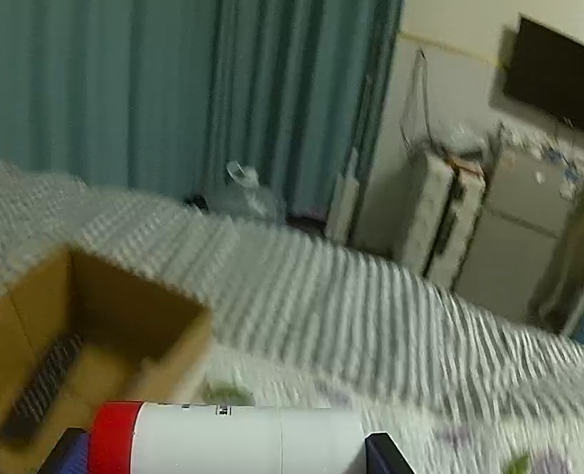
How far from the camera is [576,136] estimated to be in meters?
1.88

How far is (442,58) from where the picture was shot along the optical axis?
6.542ft

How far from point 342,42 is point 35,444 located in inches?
89.38

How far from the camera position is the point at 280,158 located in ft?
8.02

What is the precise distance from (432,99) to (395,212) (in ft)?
2.12

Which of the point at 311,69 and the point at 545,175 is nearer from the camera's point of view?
the point at 545,175

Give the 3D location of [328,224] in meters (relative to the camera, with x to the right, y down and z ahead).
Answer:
(0.210, -0.075, 2.485)

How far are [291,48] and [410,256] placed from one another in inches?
48.08

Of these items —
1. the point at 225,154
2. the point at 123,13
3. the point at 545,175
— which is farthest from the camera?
the point at 225,154

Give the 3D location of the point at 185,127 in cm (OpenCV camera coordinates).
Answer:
(-52.9, -57.8, 217.3)

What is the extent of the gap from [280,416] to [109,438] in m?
0.05

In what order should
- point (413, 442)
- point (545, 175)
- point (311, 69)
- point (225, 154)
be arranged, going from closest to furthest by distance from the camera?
point (413, 442)
point (545, 175)
point (311, 69)
point (225, 154)

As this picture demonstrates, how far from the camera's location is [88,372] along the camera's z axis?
405mm

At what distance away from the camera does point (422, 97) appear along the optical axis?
6.867 feet

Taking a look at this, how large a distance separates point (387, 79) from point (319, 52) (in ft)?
1.20

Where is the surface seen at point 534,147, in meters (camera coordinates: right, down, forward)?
(1.108, -0.450, 1.759)

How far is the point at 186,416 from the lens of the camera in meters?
0.11

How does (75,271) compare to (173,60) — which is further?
(173,60)

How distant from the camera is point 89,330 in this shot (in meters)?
0.45

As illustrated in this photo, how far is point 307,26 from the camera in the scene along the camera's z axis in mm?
2152

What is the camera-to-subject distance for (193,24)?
77.10 inches

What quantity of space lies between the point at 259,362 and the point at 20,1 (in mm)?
1222
